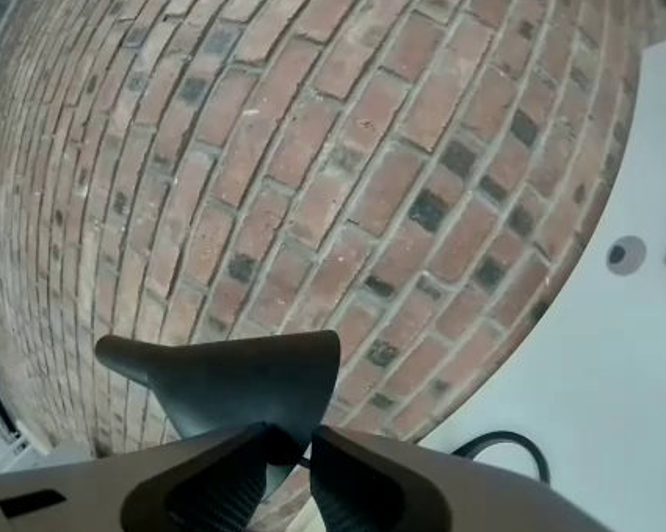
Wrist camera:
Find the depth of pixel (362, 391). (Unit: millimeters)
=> ~339mm.
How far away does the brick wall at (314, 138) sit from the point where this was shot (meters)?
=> ~0.280m.
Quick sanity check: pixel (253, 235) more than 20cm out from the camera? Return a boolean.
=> True
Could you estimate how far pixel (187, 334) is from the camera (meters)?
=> ~0.334m.
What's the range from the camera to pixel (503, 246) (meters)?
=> ~0.293m.
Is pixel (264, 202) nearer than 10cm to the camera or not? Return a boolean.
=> False
